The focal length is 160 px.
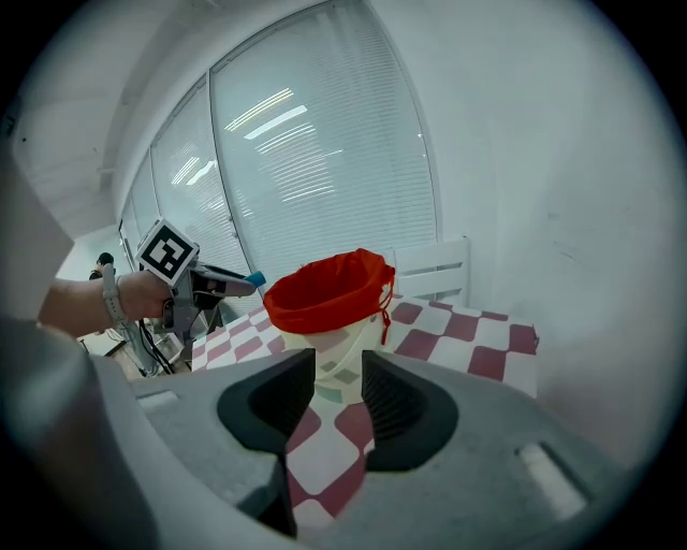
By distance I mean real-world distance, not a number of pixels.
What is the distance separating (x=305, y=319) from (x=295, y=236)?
2.456 feet

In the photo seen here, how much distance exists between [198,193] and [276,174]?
709 mm

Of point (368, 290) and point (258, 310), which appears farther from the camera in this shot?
point (258, 310)

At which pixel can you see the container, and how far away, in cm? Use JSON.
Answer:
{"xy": [326, 293], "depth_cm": 32.9}

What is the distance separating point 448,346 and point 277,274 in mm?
932

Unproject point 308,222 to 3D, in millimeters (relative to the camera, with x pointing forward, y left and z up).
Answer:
(796, 151, 243)

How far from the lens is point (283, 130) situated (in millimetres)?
632

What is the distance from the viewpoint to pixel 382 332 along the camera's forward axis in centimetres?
19.6

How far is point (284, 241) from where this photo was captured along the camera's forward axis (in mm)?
869

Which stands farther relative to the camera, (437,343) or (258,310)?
(258,310)

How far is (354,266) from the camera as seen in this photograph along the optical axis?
295mm

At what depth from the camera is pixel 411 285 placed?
27.36 inches

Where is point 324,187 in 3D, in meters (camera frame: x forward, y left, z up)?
(0.708, 0.064, 0.391)

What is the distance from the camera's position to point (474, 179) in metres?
0.498

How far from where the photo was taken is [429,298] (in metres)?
0.736

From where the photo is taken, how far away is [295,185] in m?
0.735

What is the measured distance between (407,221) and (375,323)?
0.627 metres

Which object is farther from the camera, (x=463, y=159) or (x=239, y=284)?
(x=463, y=159)
